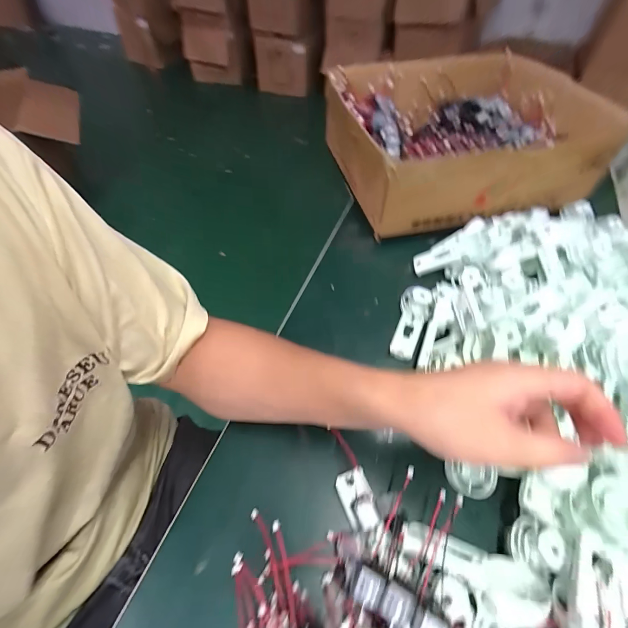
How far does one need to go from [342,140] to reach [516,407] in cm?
46.4

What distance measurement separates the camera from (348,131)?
47.6cm

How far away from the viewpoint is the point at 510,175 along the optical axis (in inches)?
16.98

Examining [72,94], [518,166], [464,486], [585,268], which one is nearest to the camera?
[464,486]

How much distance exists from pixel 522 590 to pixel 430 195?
396 mm

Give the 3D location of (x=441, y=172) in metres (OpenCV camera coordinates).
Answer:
(0.153, -0.169, 0.393)

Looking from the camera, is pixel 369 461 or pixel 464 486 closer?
pixel 464 486

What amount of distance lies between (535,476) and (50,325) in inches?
14.79

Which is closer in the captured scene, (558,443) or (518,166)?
(558,443)

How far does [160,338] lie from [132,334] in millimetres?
21

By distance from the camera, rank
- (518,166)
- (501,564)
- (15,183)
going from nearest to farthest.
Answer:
1. (15,183)
2. (501,564)
3. (518,166)

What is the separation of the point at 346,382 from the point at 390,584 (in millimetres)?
129

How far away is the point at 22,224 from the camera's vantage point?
18.8cm

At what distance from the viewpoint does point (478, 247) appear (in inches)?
15.53

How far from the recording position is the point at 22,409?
0.651ft

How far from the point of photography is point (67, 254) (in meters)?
0.208

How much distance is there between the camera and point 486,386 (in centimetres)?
20.5

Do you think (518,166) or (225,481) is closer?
(225,481)

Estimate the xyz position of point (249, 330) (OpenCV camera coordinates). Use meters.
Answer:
(-0.063, 0.016, 0.318)

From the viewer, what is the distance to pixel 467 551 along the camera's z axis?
9.54 inches

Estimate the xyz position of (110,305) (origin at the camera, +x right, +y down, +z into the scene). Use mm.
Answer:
(-148, -6, 239)

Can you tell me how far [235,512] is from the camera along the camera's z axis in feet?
0.993

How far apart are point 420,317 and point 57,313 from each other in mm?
340
